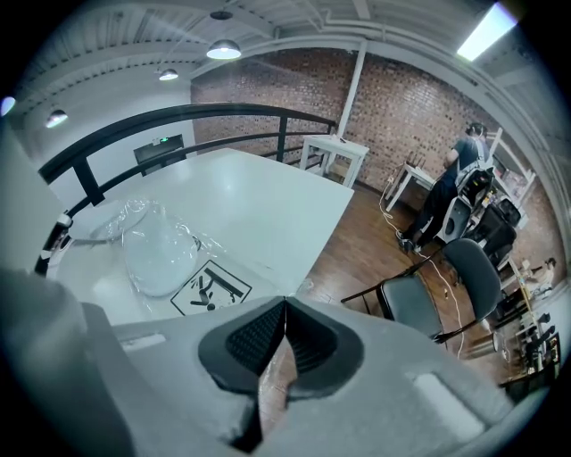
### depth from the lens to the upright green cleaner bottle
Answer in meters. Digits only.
No upright green cleaner bottle in this image

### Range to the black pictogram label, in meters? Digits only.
0.15

